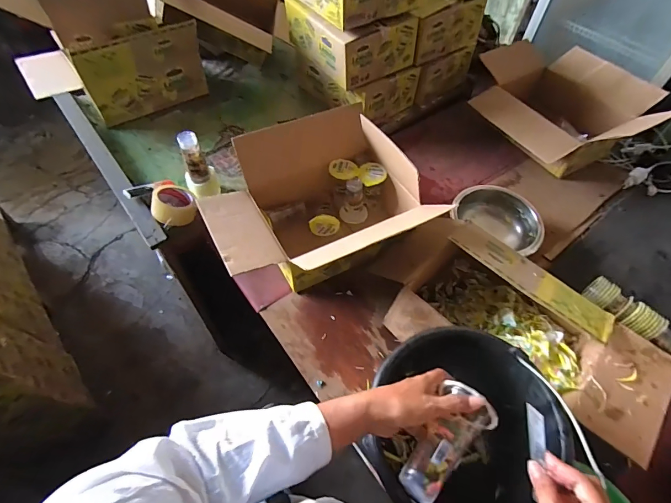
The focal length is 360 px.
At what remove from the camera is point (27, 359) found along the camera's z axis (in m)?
0.96

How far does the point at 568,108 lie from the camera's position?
1.17 m

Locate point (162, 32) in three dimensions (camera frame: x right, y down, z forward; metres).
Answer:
(-0.465, -0.589, 0.965)

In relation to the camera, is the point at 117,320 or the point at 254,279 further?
the point at 117,320

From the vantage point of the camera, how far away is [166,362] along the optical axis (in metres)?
1.40

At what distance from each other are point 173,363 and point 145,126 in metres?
0.88

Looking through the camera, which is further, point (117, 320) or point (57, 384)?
point (117, 320)

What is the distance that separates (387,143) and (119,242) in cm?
147.6

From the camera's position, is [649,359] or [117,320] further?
[117,320]

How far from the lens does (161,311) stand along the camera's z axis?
4.908 ft

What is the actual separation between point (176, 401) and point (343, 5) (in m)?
1.38

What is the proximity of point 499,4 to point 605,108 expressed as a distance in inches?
39.57

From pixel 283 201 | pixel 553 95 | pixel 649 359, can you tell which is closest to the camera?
pixel 649 359

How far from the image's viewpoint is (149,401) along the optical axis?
1.35 m

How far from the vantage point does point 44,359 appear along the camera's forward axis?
103.2 cm

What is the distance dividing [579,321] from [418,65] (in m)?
0.81

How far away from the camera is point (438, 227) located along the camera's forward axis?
2.612ft

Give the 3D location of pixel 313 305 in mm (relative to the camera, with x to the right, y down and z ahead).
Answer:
(-50, 123, 817)

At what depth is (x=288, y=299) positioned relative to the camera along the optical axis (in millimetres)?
823

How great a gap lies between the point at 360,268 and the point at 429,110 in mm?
657

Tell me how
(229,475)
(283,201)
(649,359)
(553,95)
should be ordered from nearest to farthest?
(229,475) < (649,359) < (283,201) < (553,95)

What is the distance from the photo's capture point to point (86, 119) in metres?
1.03

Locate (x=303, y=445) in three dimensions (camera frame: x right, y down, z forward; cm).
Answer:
(-3.2, 19.8, 36.5)
